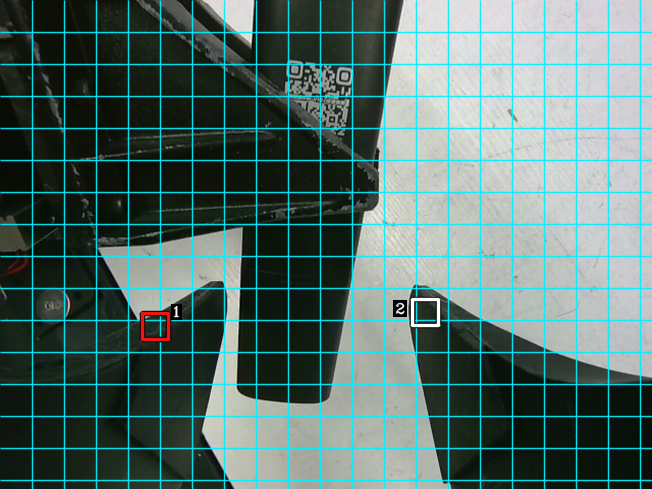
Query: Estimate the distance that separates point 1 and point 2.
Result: approx. 7.8cm
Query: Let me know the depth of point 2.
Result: approx. 12.5cm
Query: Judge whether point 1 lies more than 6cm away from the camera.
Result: yep
